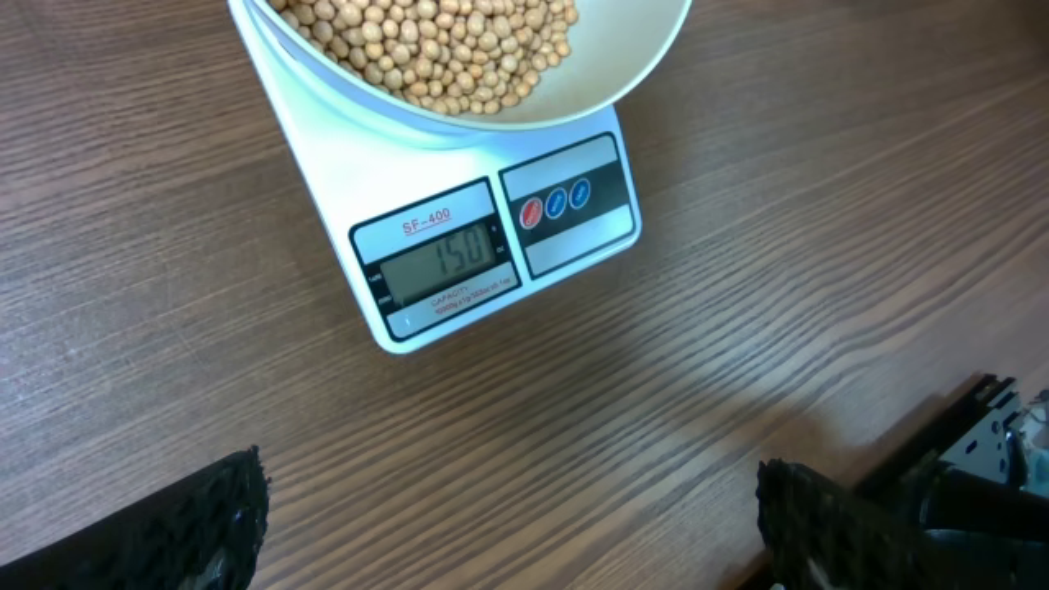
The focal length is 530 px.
What's the straight distance from the display at pixel (x=428, y=269) over to the scale at pixel (x=471, y=213) in millimetres? Just the number.
32
I need the width of the display at pixel (x=428, y=269). Use millimetres. Just the number.
21
I'm curious how long the display at pixel (x=428, y=269) is. Use millimetres. Just the number.
50
Tell me how far into the scene the scale at pixel (x=471, y=213) sits, measured from the camera. Use millimetres. Just the number.
243
